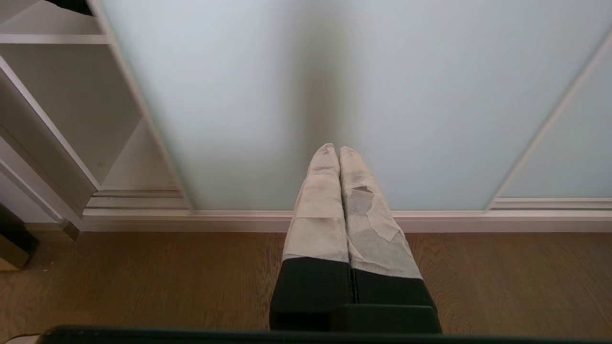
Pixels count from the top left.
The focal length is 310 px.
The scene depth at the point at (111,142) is 0.950 metres.
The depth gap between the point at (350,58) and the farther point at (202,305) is 0.236 metres.
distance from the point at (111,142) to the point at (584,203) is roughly 1.449 metres
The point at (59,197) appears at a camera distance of 0.776 metres.
